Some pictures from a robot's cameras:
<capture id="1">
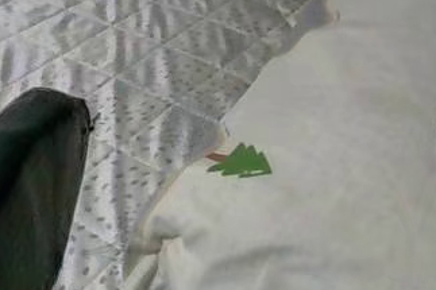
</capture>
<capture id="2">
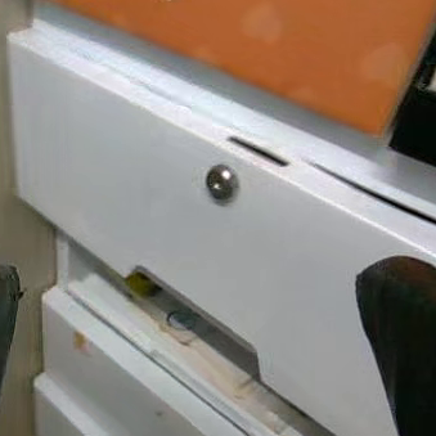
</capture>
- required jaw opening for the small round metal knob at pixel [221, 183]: 1.9 centimeters
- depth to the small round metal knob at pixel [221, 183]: 27.8 centimeters
